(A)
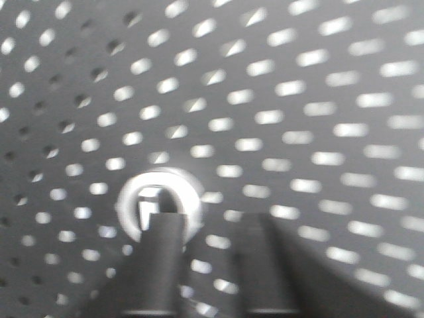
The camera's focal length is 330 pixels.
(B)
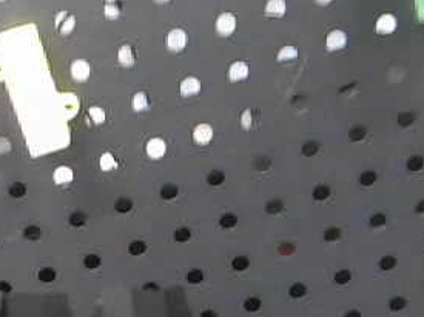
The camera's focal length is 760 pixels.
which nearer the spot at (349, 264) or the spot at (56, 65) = The spot at (56, 65)
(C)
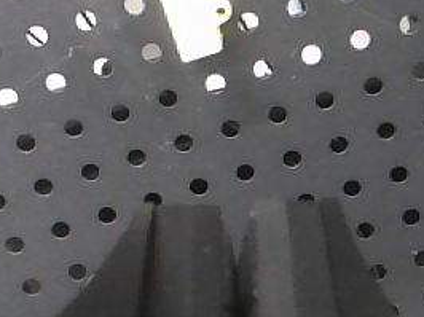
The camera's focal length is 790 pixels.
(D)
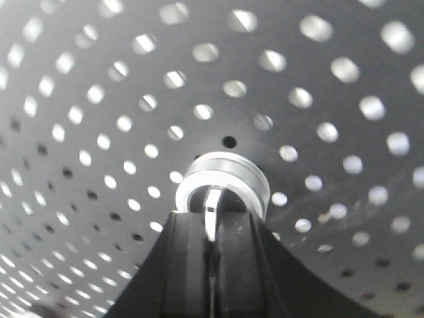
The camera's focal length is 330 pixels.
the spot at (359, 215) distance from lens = 12.9 centimeters
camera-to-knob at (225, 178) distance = 11.5 centimeters
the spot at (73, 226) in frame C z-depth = 26.1 centimeters
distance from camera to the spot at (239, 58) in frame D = 11.6 centimeters
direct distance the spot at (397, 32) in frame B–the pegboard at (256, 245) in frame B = 8.0 centimeters
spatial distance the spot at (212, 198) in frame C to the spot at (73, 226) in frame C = 4.5 centimeters
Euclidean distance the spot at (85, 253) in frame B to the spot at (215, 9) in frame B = 8.8 centimeters
